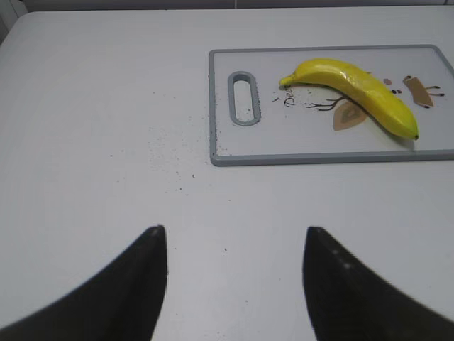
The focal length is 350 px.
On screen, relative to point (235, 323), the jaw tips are higher.
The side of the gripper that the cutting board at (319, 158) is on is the right.
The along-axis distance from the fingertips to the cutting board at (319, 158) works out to 11 in.
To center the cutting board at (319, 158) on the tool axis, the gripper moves 4 in to the right and 3 in down.
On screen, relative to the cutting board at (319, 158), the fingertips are lower.
